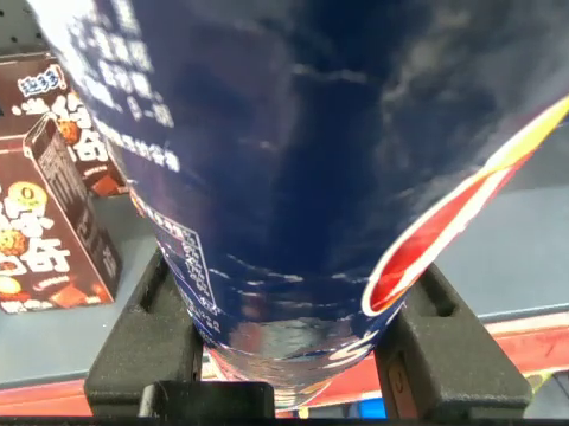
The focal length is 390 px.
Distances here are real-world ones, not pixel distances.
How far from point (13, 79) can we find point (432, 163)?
35.9 centimetres

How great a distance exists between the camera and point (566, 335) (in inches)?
11.67

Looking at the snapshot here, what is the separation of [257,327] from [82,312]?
0.914ft

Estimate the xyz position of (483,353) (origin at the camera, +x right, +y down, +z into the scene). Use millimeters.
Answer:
(37, 27, 77)

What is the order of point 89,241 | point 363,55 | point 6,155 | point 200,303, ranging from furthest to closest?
point 89,241 > point 6,155 > point 200,303 > point 363,55

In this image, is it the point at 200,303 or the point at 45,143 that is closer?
the point at 200,303

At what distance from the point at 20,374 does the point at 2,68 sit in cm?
23.2

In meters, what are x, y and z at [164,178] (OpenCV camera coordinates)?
(-0.013, -0.004, 0.043)

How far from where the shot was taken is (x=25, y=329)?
28.1 cm

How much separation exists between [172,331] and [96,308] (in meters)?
0.257

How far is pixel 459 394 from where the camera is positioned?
6.9cm

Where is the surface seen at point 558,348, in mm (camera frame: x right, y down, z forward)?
(198, 99, 301)

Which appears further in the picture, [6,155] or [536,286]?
[536,286]

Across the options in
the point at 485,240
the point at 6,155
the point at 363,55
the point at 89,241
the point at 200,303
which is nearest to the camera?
the point at 363,55

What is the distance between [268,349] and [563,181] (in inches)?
16.83

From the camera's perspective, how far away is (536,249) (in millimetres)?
339

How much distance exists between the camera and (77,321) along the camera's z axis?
287 mm

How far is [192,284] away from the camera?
0.062 m

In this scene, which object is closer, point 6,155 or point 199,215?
point 199,215

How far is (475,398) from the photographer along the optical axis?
0.226ft

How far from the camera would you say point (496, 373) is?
73 mm

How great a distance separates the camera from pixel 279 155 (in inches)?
1.44

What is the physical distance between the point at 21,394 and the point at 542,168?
496 millimetres
